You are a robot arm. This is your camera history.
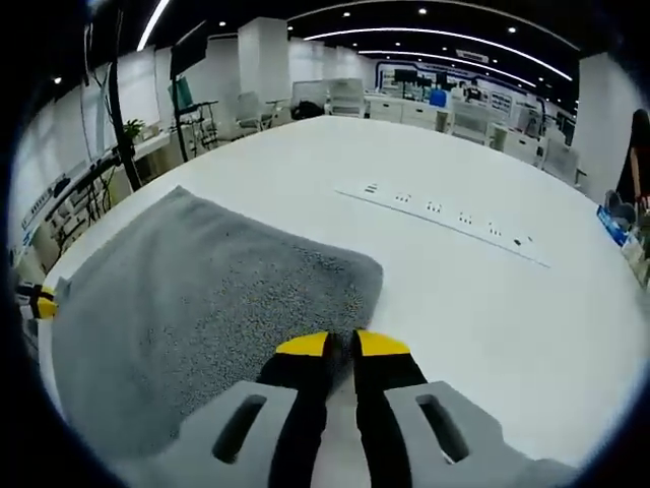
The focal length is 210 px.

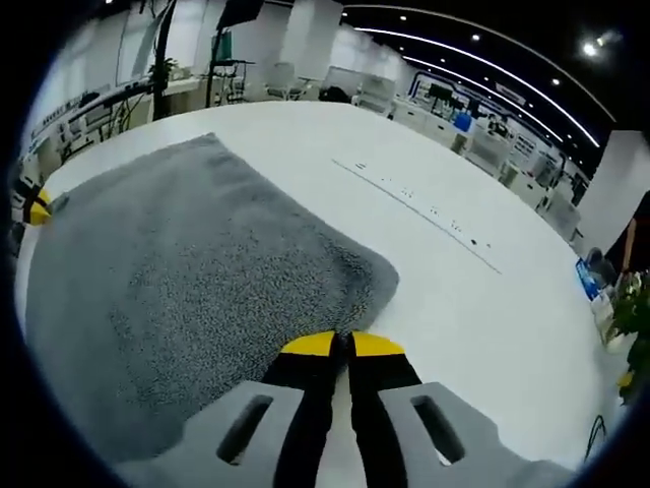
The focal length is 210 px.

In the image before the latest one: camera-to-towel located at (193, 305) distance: 12.9 centimeters
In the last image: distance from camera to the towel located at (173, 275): 11.4 centimeters
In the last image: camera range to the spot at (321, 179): 26.0 centimeters
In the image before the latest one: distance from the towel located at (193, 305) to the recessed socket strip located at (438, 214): 26.3 centimeters
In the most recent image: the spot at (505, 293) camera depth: 19.0 centimeters
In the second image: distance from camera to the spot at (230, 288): 12.2 centimeters
